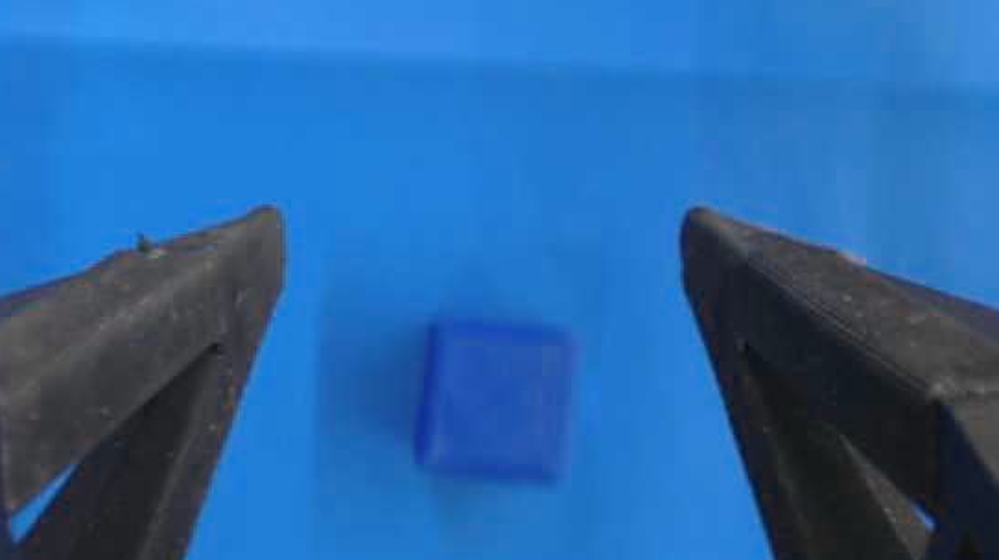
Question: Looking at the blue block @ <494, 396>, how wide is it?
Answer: 4.4 centimetres

